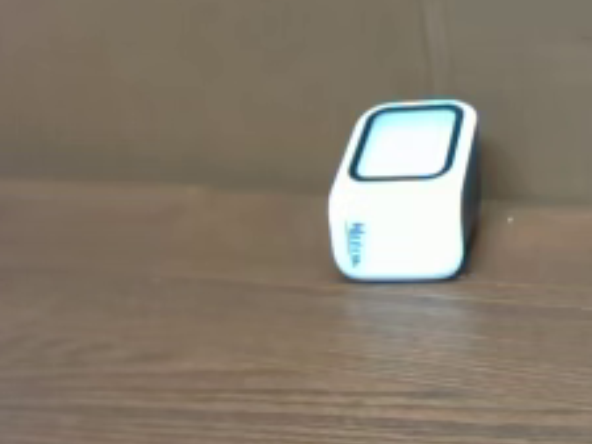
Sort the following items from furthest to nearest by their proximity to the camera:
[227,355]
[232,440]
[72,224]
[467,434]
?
[72,224] > [227,355] > [232,440] > [467,434]

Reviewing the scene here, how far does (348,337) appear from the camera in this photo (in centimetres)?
51.4

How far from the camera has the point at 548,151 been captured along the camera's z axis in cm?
63.2

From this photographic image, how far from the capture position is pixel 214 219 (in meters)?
0.739

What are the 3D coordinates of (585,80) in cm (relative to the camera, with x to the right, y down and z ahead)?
(20.8, -10.3, 59.2)

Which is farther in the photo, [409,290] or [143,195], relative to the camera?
[143,195]

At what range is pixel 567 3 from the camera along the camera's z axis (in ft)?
1.897

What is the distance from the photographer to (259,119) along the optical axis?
786 millimetres

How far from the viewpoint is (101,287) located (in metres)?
0.655

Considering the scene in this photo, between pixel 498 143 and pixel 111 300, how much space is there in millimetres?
305

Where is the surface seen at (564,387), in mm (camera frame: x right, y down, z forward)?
(136, 85, 417)

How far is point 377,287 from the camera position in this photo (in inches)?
22.25

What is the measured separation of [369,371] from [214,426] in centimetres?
8.6

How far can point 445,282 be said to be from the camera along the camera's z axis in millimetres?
553

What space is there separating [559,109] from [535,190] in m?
0.072

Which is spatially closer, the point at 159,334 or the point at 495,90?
the point at 159,334

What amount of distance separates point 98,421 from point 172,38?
41.7 cm

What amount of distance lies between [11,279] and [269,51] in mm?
270

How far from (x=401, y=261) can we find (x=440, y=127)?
0.335 ft

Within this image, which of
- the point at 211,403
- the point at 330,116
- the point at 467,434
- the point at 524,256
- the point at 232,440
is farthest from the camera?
the point at 330,116

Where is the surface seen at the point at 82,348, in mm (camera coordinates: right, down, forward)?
(-128, 79, 572)

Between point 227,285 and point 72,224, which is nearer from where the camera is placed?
point 227,285

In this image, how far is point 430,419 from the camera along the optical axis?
42.1 cm
